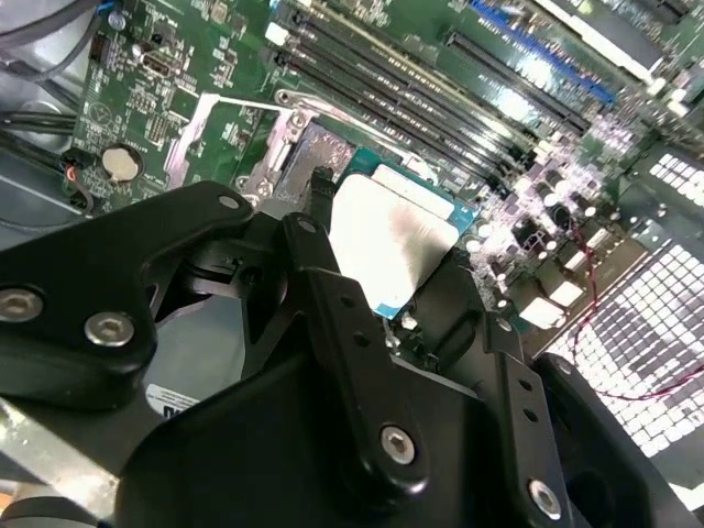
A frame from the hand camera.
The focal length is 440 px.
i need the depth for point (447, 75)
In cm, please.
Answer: 22.3 centimetres
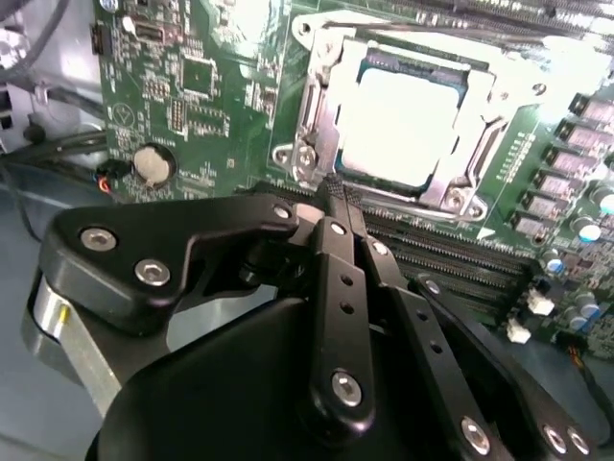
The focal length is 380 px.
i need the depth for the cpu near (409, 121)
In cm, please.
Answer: 15.3 centimetres
